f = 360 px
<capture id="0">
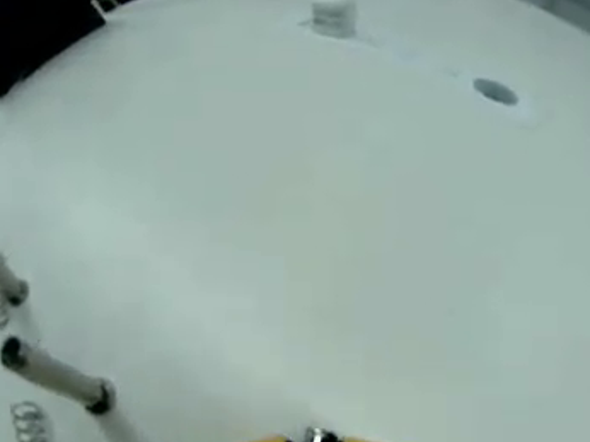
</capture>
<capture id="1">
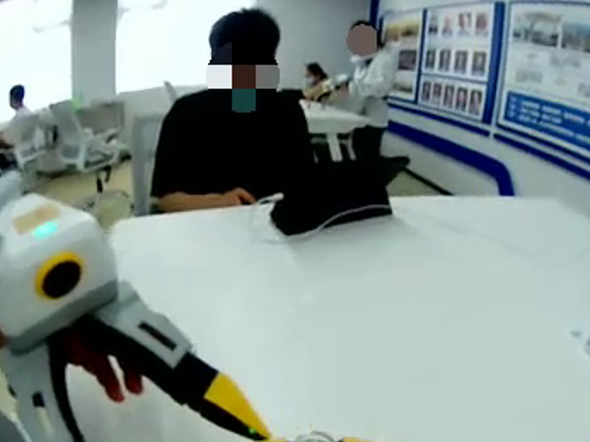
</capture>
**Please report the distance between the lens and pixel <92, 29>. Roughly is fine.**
138 inches

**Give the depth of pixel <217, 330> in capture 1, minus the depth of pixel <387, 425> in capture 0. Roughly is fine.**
10 inches

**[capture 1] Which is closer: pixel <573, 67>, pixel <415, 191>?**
pixel <573, 67>

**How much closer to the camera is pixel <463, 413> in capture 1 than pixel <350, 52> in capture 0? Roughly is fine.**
2 inches

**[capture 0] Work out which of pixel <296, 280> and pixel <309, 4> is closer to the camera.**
pixel <296, 280>

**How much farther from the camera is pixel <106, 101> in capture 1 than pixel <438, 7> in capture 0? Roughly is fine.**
136 inches

